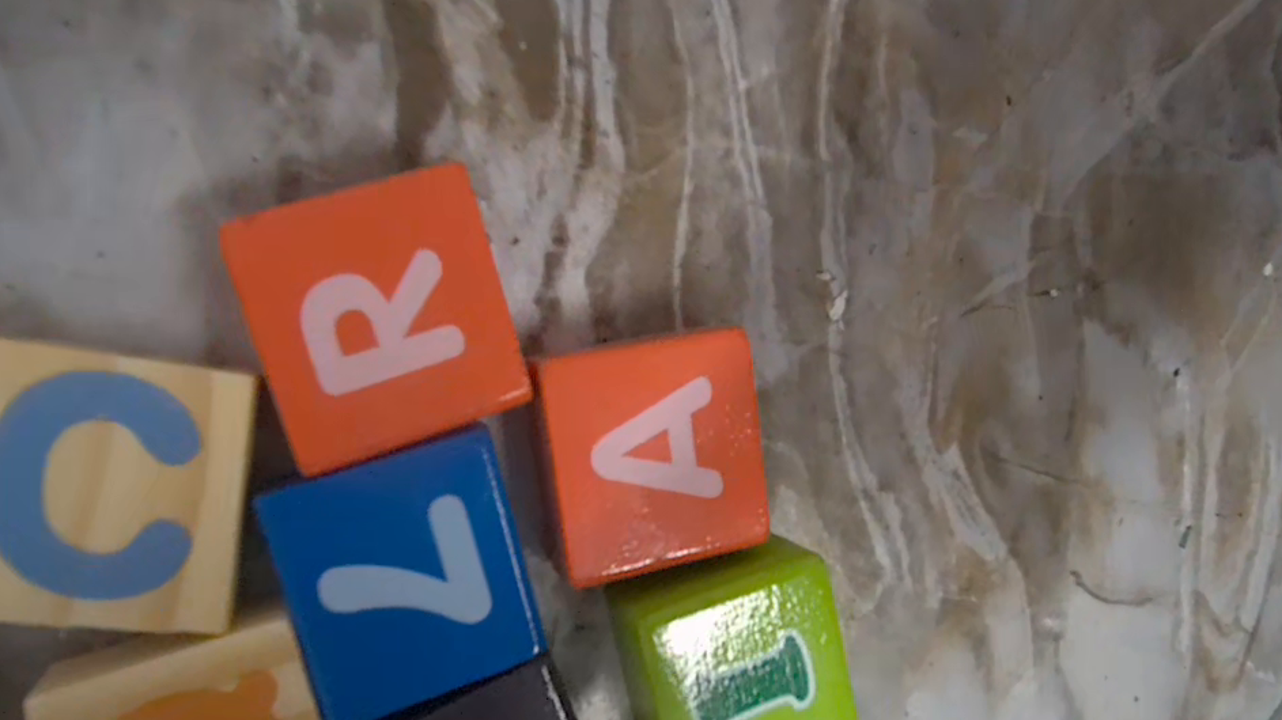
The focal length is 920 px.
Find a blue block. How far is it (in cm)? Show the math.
Location: (397, 540)
Endpoints: (369, 462), (444, 693)
Size in the image = √((444 − 369)² + (693 − 462)²) = 243 px
True size ≈ 3.0 cm
Depth = focal length × true size / size in the image = 920 × 3.0 / 243 = 11.4 cm
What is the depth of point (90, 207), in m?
0.11
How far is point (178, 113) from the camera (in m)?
0.11
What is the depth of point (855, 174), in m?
0.14
